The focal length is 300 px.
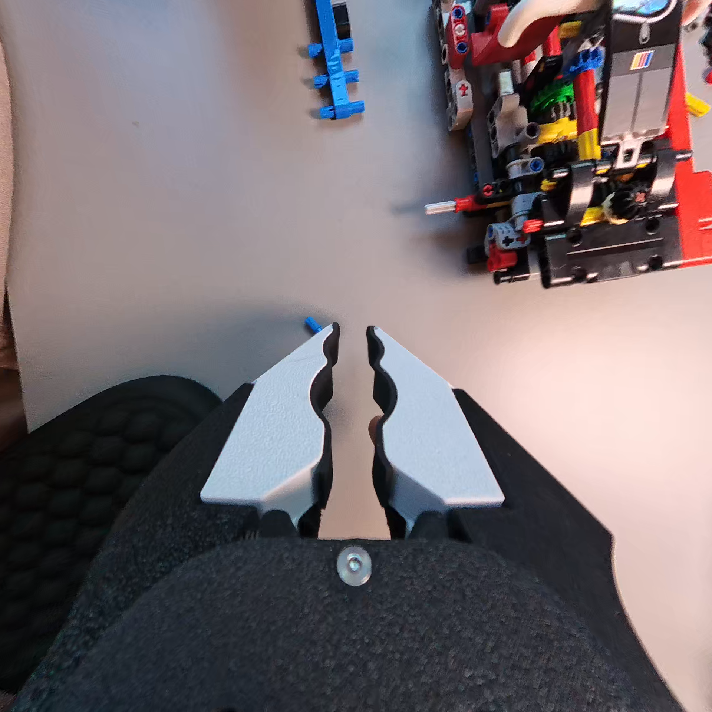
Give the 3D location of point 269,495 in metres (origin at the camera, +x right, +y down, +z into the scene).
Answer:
(-0.018, 0.030, 0.064)

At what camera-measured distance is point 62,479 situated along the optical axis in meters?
0.149

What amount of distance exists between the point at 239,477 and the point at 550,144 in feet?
0.639

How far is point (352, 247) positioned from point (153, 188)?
113mm

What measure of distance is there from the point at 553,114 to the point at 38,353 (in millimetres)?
294

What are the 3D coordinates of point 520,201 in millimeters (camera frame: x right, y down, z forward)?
(79, -74, 143)

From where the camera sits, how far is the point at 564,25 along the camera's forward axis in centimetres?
11.7

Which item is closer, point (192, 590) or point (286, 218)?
point (192, 590)

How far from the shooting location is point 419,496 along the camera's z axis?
0.220 feet

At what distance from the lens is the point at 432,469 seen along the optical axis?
6.9 centimetres

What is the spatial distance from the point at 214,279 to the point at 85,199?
80mm

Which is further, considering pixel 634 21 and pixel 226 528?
pixel 634 21

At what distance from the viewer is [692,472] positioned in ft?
0.593

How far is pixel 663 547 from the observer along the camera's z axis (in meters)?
0.182

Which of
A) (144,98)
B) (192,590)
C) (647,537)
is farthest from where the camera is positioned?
(647,537)

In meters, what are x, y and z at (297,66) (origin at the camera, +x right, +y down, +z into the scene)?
(-0.032, -0.158, 0.163)

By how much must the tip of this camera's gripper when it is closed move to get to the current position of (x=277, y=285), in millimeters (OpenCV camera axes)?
(-44, -25, 16)

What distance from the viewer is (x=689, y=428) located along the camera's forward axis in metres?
0.179

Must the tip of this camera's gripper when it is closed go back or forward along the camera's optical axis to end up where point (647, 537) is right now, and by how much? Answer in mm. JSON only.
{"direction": "forward", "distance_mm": 29}

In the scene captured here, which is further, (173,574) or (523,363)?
(523,363)

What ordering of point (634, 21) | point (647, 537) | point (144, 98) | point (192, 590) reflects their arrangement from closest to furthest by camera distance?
point (192, 590) → point (634, 21) → point (144, 98) → point (647, 537)

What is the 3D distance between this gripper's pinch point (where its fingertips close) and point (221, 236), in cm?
9.2

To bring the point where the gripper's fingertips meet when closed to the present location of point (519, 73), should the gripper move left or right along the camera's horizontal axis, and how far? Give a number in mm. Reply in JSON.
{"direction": "right", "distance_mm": 88}

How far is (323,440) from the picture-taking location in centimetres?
7.6

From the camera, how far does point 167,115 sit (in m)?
0.162

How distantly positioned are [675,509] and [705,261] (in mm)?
151

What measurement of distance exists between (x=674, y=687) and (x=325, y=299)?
32.3 centimetres
